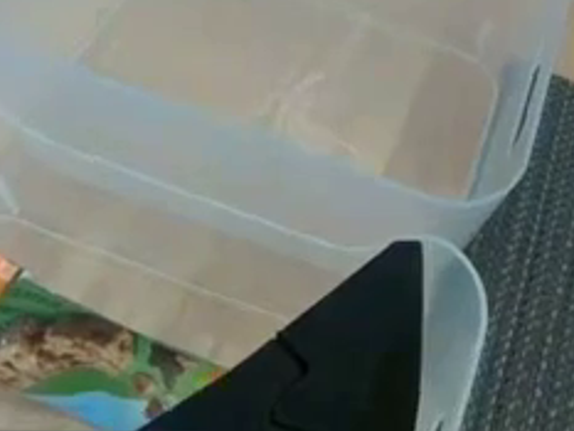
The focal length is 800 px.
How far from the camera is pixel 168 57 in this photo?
0.347 m

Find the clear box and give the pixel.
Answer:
(62, 346)

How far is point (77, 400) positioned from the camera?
0.258 m

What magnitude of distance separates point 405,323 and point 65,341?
19.5 cm

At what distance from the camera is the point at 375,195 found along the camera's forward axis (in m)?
0.226

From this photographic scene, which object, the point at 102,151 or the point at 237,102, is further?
the point at 237,102

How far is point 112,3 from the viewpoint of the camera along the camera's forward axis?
361mm

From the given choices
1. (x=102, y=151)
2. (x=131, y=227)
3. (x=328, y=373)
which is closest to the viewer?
(x=328, y=373)

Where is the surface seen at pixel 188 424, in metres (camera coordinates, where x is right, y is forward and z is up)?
(-0.007, 0.063, -0.015)

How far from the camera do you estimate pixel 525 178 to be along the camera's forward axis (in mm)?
326

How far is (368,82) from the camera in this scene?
34.7cm

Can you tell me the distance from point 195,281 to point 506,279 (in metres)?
0.116

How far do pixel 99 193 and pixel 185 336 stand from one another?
67mm

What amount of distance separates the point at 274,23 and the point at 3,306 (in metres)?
0.168

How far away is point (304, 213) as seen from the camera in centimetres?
24.3

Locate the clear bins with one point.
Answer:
(259, 52)

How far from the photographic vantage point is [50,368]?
25.8 centimetres

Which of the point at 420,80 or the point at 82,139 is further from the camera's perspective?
the point at 420,80

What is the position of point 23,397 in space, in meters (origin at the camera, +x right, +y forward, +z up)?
(-0.082, 0.278, -0.057)
